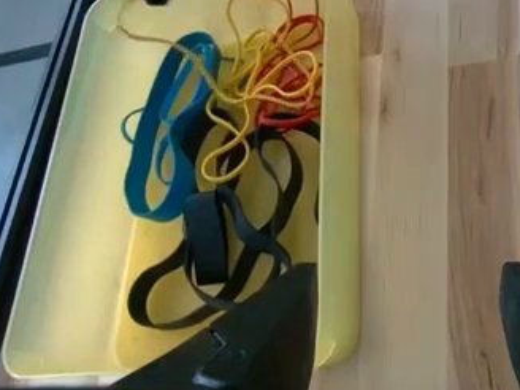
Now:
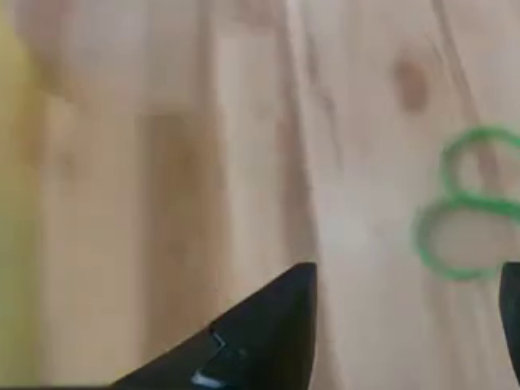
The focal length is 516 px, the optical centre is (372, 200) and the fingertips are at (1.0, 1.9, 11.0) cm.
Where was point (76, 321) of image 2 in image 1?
[394, 245]
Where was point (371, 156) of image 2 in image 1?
out of view
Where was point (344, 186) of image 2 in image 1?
out of view
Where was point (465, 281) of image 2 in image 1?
out of view
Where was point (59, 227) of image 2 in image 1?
[378, 166]
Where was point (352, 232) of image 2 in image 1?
out of view
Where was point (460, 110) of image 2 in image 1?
out of view
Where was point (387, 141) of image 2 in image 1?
out of view
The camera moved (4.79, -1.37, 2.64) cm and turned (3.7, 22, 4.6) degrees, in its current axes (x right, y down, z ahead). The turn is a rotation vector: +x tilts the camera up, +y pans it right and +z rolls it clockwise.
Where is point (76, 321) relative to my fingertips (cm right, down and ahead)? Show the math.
Same point in image 1: (394, 245)
Lens distortion: small
Corrected for the turn = (394, 245) rotated by (-3.7, -22, -4.6) degrees = (194, 289)
Parallax in x = 194 - 76 = 118 px
Pixels from centre = 194 - 372 = -178 px
Depth = (focal length · move right - pixels from centre · move ahead) / parallax = (516 · 4.79 - (-178) · 2.64) / 118 = (2471.64 - (-469.92)) / 118 = 2941.56 / 118 = 24.9 cm
Right of the camera ≈ -14.5 cm
Down from the camera ≈ 5.9 cm
Offset = (right, down, depth) - fingertips = (-14.5, 5.9, 24.9) - (1.0, 1.9, 11.0) = (-15.5, 4.0, 13.9) cm
Between the fingers? no
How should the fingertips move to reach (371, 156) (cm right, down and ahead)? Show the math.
Same point in image 1: out of view, so can't triangulate
Estimated depth ≈ 28.0 cm
Right of the camera = (x - centre x) · depth / focal length = (371 - 372) · 28.0 / 516 = -0.1 cm
Down from the camera = (y - centre y) · depth / focal length = (156 - 200) · 28.0 / 516 = -2.4 cm
Offset = (right, down, depth) - fingertips = (-0.1, -2.4, 28.0) - (1.0, 1.9, 11.0) = (-1.1, -4.3, 17.0) cm
Between the fingers? no
